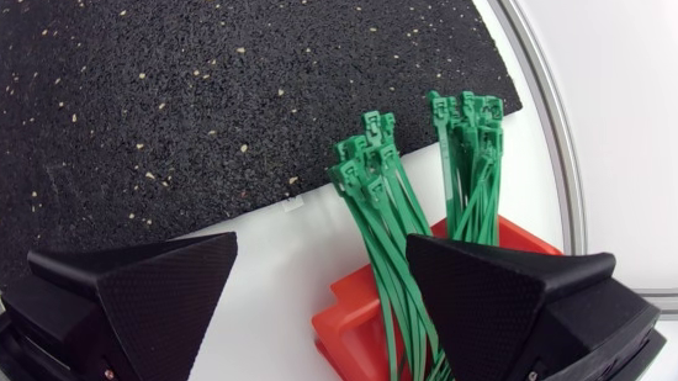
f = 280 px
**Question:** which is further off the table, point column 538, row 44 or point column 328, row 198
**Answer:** point column 538, row 44

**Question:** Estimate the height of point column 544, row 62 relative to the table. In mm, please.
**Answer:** 34 millimetres

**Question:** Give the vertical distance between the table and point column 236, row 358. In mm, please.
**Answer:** 0 millimetres

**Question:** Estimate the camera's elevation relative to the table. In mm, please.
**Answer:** 191 millimetres

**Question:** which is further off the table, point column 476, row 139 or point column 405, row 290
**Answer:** point column 476, row 139

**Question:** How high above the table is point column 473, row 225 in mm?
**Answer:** 82 millimetres

